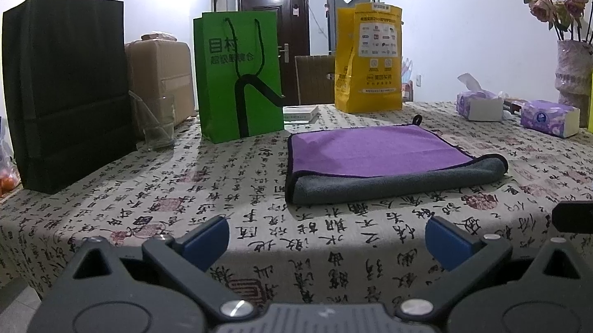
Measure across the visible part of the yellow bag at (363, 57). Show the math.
Actual size ≈ 19.3 cm
Endpoints: (335, 57), (401, 57)
Size in pixels = 401 − 335 = 66 px
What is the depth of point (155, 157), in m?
0.520
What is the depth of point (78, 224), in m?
0.273
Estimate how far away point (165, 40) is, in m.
0.649
